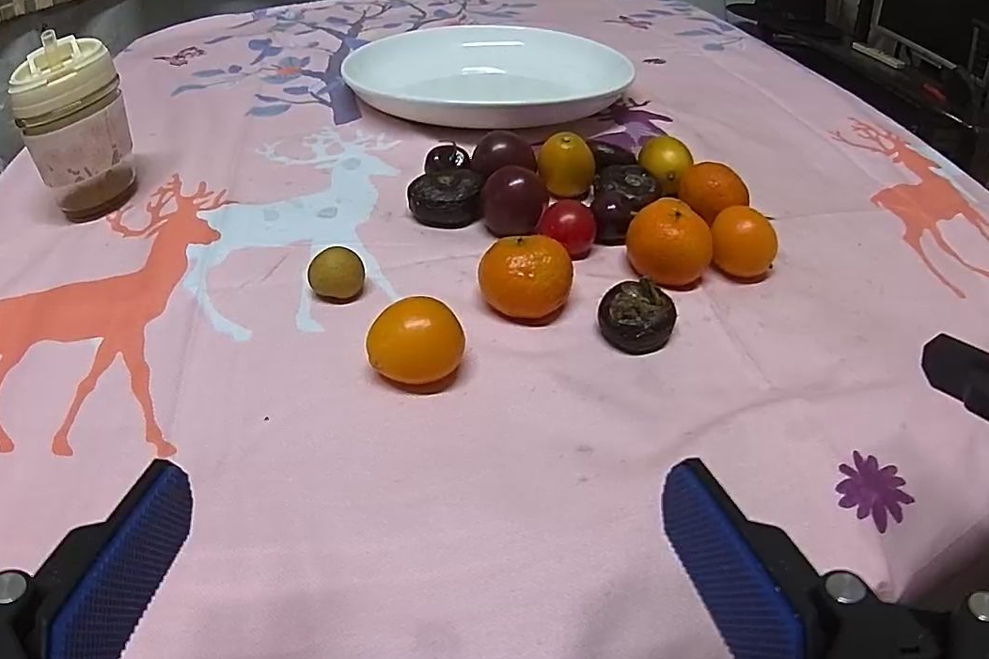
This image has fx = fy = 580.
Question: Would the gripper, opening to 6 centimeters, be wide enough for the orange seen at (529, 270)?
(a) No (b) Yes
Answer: (b) Yes

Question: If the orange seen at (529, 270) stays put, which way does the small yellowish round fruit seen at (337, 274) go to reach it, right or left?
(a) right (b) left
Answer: (a) right

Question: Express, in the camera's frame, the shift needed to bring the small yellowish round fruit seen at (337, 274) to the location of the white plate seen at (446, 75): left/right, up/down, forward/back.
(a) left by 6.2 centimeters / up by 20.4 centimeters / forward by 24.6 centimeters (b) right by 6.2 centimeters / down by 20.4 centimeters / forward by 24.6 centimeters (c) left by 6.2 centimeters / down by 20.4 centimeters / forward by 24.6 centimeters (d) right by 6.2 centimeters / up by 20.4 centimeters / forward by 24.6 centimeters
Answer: (d) right by 6.2 centimeters / up by 20.4 centimeters / forward by 24.6 centimeters

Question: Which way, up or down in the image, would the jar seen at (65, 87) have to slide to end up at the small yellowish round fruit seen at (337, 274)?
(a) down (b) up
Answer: (a) down

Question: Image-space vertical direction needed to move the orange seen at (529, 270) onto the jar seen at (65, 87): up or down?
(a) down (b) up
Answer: (b) up

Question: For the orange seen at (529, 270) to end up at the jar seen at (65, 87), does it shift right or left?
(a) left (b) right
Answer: (a) left

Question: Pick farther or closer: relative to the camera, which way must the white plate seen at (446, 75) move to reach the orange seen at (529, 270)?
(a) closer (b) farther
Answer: (a) closer

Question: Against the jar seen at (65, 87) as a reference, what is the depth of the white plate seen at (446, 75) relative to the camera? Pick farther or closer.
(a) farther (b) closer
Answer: (a) farther

